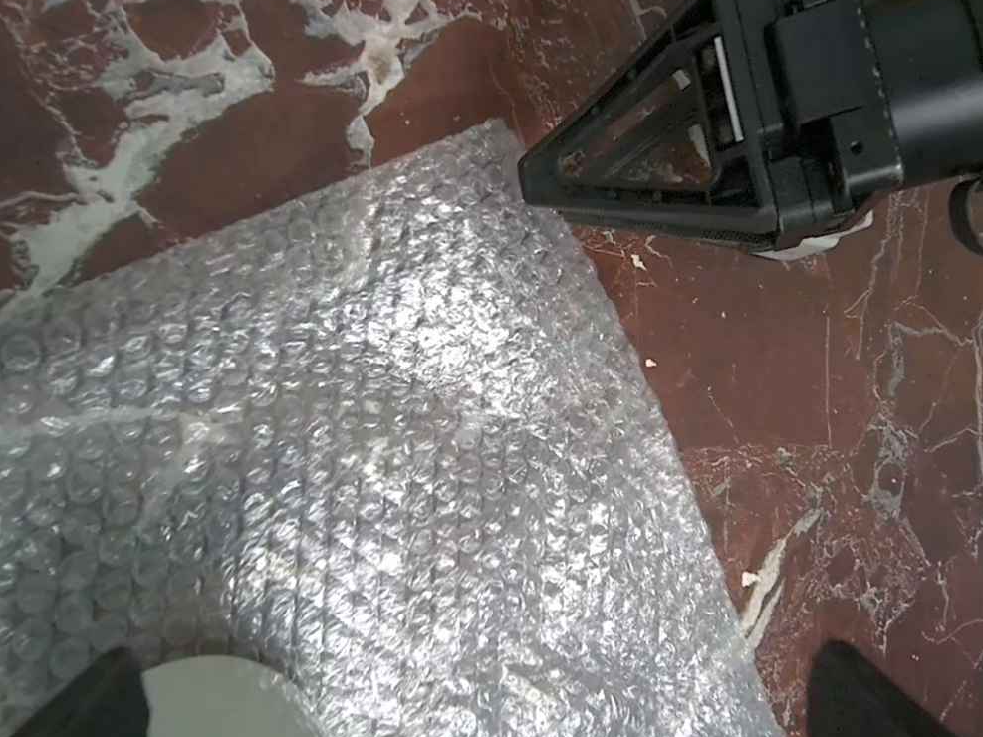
Operator: The bubble wrap at (314, 450), left or right of the fingertips, and how much in centimeters? Leave out the unit. Positive means right.
Robot: -5.1
Operator: Moving forward 20 cm along where it's aimed, does the hand stay short of the bubble wrap at (314, 450)? Reply YES or NO.
Robot: NO.
